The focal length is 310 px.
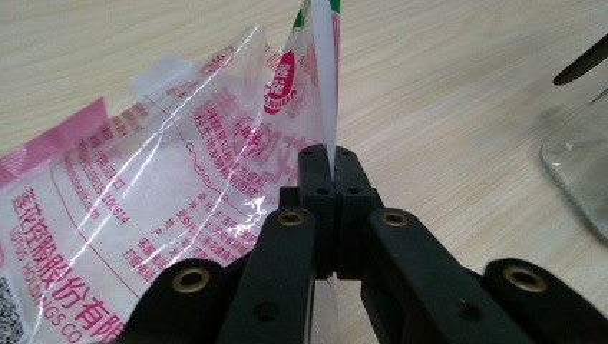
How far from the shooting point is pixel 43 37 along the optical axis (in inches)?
7.95

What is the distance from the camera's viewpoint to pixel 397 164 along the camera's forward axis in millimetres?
172

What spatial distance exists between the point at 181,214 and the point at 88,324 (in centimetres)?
5.3

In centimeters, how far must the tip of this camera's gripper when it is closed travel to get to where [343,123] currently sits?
8.0

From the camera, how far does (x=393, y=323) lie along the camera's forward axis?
67 mm

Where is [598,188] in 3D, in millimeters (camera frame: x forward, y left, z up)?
(174, -166, -9)

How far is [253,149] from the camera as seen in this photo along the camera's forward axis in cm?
16.6

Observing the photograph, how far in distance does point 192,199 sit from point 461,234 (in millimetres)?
131

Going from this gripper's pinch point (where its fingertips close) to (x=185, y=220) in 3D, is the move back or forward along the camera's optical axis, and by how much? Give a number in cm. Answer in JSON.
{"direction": "forward", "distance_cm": 3.1}

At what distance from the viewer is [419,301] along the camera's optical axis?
0.051 m

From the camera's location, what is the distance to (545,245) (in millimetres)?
153

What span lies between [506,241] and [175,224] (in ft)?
0.521

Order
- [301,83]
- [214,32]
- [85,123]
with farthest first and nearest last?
[214,32] > [85,123] > [301,83]

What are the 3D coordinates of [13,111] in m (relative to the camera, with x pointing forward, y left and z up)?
(0.168, 0.157, 0.033)

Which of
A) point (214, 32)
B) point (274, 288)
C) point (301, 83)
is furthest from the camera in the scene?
point (214, 32)

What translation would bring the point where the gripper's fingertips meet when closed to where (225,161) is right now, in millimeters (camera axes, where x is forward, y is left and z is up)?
(50, 50, 8)

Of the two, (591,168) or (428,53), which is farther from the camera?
(428,53)

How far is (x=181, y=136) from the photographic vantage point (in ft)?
0.545

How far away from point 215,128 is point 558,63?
10.31 inches

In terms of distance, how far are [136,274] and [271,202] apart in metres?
0.064

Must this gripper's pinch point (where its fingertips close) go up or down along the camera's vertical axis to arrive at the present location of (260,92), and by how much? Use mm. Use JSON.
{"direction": "up", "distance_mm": 50}

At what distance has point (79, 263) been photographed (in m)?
0.128

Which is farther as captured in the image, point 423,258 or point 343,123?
point 343,123

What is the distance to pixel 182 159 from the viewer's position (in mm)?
160

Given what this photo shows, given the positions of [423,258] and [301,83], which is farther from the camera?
[301,83]

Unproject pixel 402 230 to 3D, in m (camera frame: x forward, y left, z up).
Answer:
(0.071, -0.022, -0.013)

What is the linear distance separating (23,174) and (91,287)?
0.071 metres
